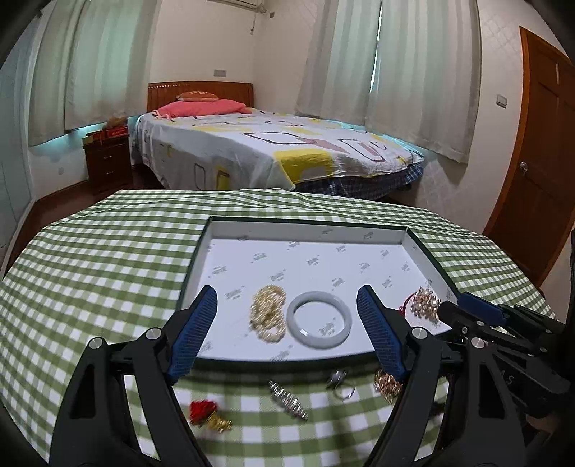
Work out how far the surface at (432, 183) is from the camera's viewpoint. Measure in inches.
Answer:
56.4
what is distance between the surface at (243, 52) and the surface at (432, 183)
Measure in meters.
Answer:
2.629
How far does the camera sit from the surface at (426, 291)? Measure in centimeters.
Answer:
24.1
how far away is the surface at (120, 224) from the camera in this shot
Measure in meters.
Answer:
0.316
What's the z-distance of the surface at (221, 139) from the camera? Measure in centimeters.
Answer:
65.4
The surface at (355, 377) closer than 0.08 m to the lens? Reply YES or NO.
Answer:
NO.
